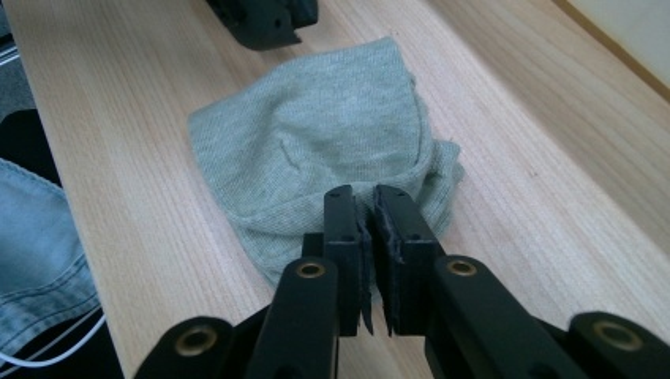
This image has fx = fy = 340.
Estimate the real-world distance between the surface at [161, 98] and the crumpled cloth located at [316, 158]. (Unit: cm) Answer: 8.8
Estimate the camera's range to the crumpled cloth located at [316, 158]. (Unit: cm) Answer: 10.6
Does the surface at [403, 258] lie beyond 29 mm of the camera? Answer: yes
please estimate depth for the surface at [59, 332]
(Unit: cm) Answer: 19.3
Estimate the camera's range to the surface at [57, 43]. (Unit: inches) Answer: 6.5
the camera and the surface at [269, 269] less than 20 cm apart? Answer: yes
